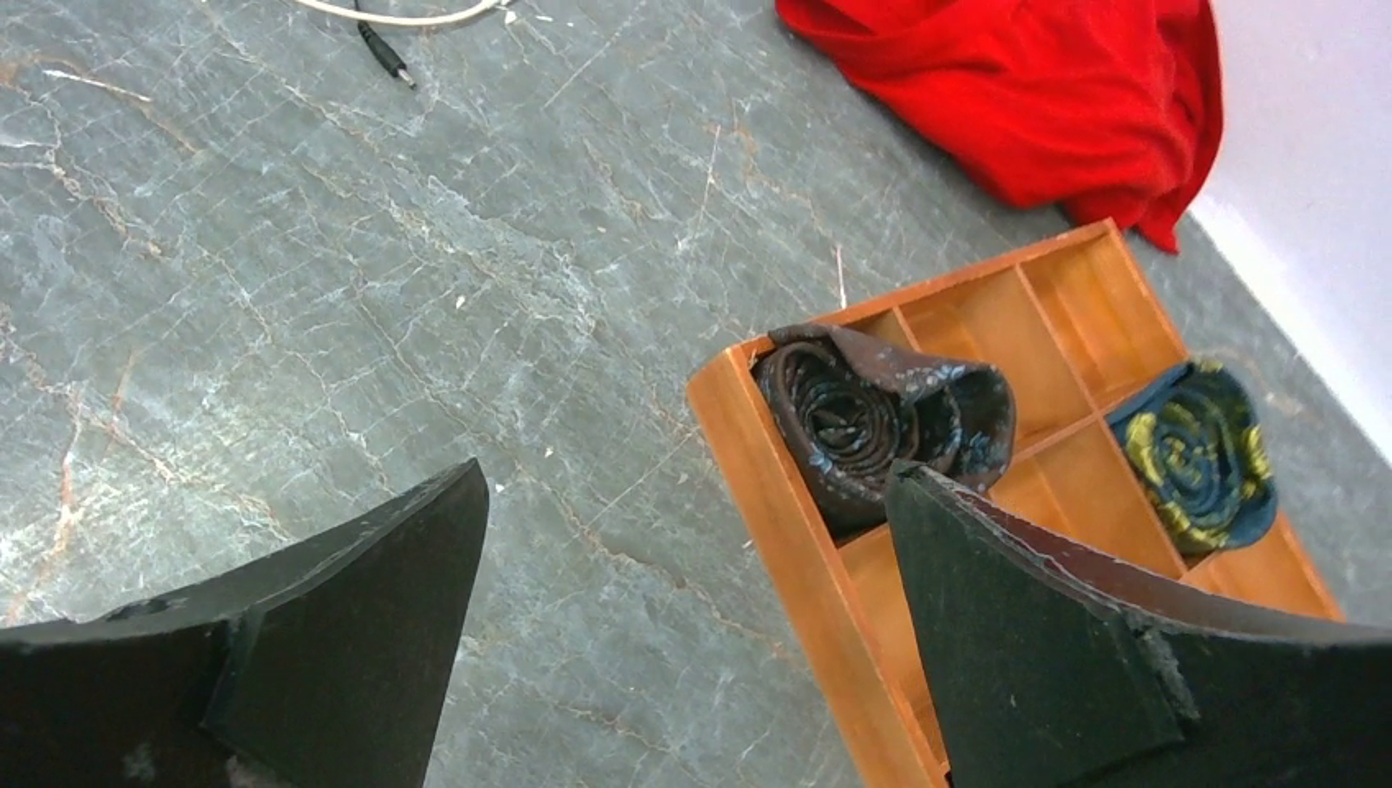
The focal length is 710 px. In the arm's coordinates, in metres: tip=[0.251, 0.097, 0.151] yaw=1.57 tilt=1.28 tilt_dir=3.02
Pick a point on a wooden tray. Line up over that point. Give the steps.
Wooden tray: pixel (979, 312)
Spot straight below the gripper: (555, 563)
Gap right in the picture ≈ 0.209 m
Gap up in the picture ≈ 0.135 m
Picture right, in the arm's axes = (cos(yaw), sin(yaw)) = (cos(1.57), sin(1.57)) = (0.001, 1.000)
Picture up, in the arm's axes = (-sin(yaw), cos(yaw)) = (-1.000, 0.001)
Move = gap right × picture right + gap up × picture up = 0.209 × (0.001, 1.000) + 0.135 × (-1.000, 0.001) = (-0.135, 0.209) m
New position = tip + move = (0.251, 0.097) + (-0.135, 0.209) = (0.116, 0.306) m
Distance to move = √((-0.135)² + 0.209²) = 0.249 m
Lined up before the move (within 0.02 m)? 0.249 ≥ 0.02, so no
